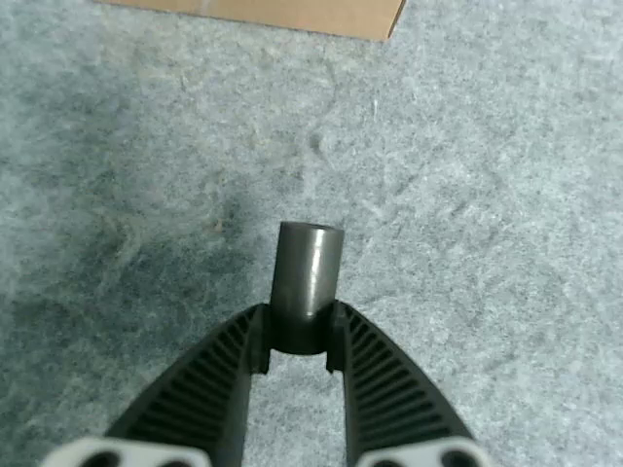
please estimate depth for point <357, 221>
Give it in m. 0.193 m
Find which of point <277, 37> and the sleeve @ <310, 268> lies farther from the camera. point <277, 37>
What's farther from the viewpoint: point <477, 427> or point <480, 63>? point <480, 63>
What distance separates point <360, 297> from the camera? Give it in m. 0.181 m
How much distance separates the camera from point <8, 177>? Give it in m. 0.175 m
